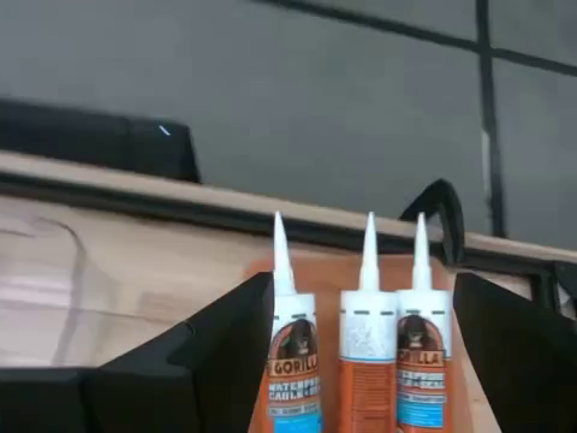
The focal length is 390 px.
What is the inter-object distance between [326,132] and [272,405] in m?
1.247

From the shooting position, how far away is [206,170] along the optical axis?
4.452 feet

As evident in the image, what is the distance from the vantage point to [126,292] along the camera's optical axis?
388mm

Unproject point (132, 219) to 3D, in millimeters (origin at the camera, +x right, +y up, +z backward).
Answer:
(-157, -3, -416)

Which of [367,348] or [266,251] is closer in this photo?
[367,348]

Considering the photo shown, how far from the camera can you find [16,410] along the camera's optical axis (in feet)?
0.130

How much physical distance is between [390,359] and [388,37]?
166.8 centimetres

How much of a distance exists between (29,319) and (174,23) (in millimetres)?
1493

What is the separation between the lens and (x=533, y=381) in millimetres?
68

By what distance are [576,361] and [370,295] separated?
0.871 feet

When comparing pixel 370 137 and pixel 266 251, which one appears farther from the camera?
pixel 370 137

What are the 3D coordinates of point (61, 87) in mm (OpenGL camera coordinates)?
(-776, 445, -1425)

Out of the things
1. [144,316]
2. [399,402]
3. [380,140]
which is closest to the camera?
[399,402]

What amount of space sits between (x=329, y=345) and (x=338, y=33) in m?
1.576

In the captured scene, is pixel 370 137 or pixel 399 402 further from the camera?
pixel 370 137

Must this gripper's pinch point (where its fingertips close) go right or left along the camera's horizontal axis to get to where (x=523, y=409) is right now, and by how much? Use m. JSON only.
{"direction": "right", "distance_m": 0.024}

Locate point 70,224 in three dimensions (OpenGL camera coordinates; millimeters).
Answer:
(-215, -8, -409)

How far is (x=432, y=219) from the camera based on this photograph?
0.447 metres

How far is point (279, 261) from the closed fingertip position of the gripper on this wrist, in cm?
23.0

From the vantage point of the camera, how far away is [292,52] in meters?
1.585

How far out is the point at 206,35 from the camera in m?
1.573

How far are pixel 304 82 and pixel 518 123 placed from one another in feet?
2.927

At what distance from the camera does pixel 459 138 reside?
58.00 inches

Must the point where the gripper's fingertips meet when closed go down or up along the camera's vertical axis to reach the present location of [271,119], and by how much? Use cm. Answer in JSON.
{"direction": "up", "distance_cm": 37.4}

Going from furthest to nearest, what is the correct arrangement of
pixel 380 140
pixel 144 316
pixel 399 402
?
pixel 380 140 → pixel 144 316 → pixel 399 402

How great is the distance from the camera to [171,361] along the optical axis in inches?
2.45

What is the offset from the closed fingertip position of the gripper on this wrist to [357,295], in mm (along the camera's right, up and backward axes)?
(36, -46, -212)
